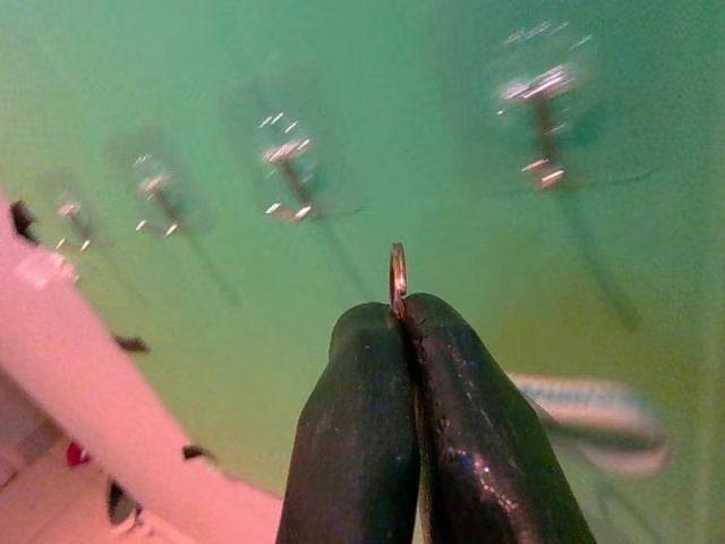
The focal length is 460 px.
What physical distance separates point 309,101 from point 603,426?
6.33 inches

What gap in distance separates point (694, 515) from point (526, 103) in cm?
17.2

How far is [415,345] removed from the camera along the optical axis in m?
0.076

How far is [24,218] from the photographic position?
337mm

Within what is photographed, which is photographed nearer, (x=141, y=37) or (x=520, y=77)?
(x=520, y=77)

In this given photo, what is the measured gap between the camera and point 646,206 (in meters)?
0.120

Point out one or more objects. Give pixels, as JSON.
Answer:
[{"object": "key ring", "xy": [397, 275]}]

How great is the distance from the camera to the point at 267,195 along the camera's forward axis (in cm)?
18.8

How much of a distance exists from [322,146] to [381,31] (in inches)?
1.80

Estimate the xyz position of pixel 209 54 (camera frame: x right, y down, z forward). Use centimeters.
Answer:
(-5.4, -7.5, 16.1)

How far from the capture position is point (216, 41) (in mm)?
156

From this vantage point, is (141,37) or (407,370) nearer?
(407,370)

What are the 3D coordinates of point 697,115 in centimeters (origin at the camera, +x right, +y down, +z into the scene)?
(7.5, -3.4, 10.2)

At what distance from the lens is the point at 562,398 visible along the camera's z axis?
0.176 meters

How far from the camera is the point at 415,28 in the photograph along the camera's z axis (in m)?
0.121

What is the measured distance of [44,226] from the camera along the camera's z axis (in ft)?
1.074

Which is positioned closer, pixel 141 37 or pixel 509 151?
pixel 509 151
